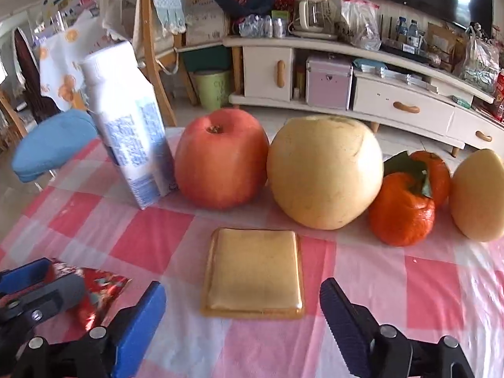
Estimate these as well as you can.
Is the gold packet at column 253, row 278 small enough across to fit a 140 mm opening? yes
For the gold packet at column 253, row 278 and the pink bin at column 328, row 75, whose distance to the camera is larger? pink bin
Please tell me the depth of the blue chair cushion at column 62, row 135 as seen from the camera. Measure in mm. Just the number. 440
